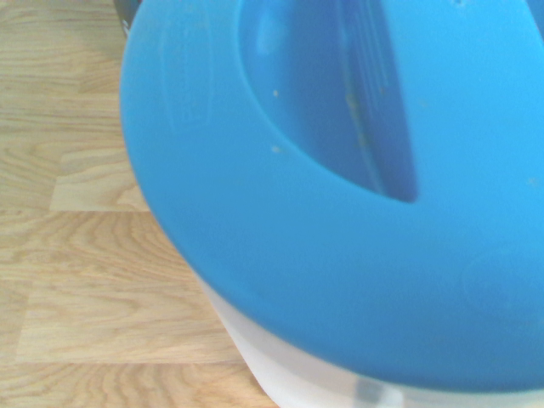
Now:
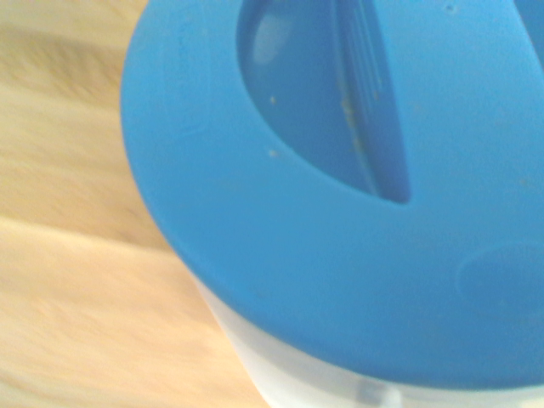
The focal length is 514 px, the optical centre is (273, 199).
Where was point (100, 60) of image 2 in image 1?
[198, 393]
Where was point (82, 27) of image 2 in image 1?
[167, 348]
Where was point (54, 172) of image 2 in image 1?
out of view
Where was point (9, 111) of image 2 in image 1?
out of view
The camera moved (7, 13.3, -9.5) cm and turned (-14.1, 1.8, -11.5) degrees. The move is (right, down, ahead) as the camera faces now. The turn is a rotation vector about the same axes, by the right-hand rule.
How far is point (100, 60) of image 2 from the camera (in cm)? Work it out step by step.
Match in image 1: (198, 393)
Lens distortion: small
Corrected for the turn = (198, 393) rotated by (14.1, -1.8, 11.5) degrees = (163, 241)
Parallax in y = 241 - 60 = 181 px
Pixels from centre = 241 - 199 = 42 px
Depth = (focal length · move down - pixels from centre · move ahead) / parallax = (514 · 13.3 - 42 · (-9.5)) / 181 = (6836.2 - (-399)) / 181 = 7235.2 / 181 = 40.0 cm
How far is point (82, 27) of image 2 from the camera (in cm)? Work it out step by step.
Match in image 1: (167, 348)
Lens distortion: small
Corrected for the turn = (167, 348) rotated by (14.1, -1.8, 11.5) degrees = (140, 194)
Parallax in y = 194 - 27 = 167 px
Pixels from centre = 194 - 199 = -5 px
Depth = (focal length · move down - pixels from centre · move ahead) / parallax = (514 · 13.3 - (-5) · (-9.5)) / 167 = (6836.2 - 47.5) / 167 = 6788.7 / 167 = 40.7 cm
